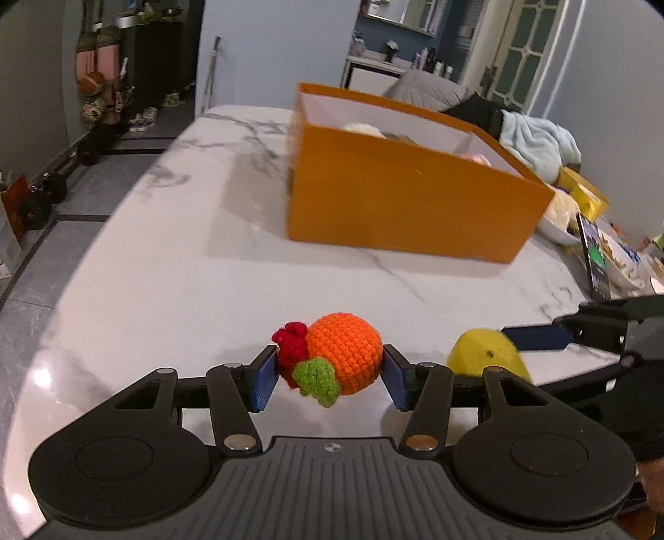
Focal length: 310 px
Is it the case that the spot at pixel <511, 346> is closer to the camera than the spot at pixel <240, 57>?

yes

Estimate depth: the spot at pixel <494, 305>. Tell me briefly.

Roughly 299 mm.

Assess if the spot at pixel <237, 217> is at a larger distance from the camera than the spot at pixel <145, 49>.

no

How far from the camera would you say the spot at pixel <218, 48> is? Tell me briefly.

1389 mm or so.

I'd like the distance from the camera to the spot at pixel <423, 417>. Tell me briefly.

Around 71 mm.

